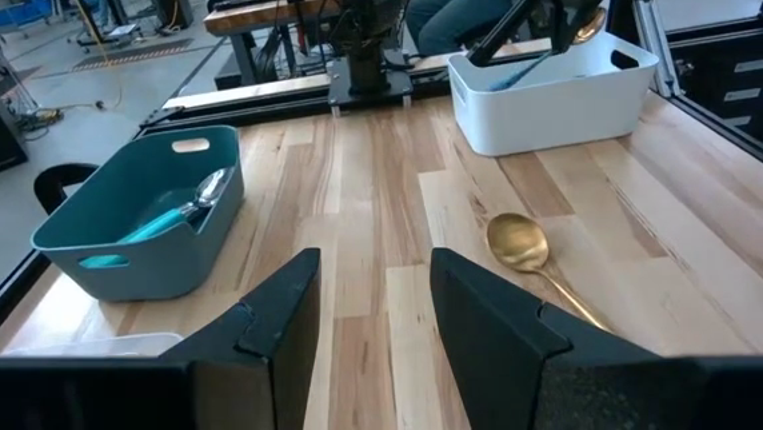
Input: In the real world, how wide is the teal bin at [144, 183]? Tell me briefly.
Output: 21.5 cm
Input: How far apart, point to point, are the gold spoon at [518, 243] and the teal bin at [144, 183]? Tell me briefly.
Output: approx 41.9 cm
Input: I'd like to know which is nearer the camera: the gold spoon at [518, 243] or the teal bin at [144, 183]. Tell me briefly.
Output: The nearer one is the gold spoon.
